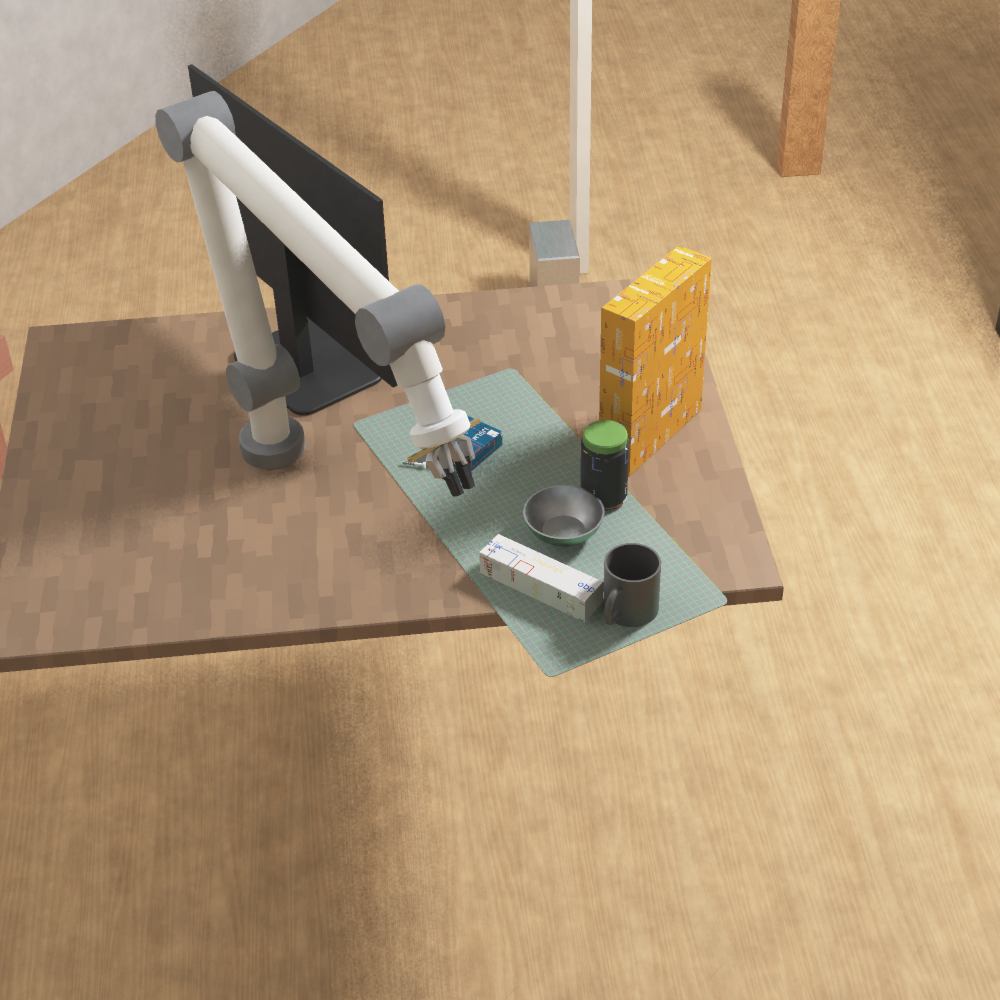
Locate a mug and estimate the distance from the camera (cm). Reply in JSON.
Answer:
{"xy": [631, 585], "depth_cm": 226.6}

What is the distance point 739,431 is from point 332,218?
167.4 centimetres

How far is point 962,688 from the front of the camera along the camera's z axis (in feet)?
10.87

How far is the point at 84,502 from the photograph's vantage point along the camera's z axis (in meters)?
2.54

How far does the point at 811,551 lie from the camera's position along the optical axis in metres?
3.61

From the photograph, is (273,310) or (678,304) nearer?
(678,304)

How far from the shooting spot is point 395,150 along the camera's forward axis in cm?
492.2

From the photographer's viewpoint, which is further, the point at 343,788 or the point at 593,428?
the point at 343,788

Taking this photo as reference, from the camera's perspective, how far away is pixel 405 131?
16.416ft

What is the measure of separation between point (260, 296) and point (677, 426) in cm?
66.5

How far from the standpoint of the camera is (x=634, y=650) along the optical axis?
3.41 metres

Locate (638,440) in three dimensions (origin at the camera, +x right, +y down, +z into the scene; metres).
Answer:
(0.206, -0.088, 2.531)

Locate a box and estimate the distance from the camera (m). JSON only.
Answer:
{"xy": [655, 352], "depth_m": 2.460}

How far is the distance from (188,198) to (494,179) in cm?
85.6

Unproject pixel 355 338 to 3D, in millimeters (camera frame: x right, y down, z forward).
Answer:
(-219, -244, 2579)

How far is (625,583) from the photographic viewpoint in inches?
89.22

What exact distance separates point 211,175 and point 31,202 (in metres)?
2.57

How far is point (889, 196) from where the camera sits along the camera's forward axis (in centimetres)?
467.1

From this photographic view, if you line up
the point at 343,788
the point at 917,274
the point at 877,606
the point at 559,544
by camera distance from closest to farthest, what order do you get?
1. the point at 559,544
2. the point at 343,788
3. the point at 877,606
4. the point at 917,274
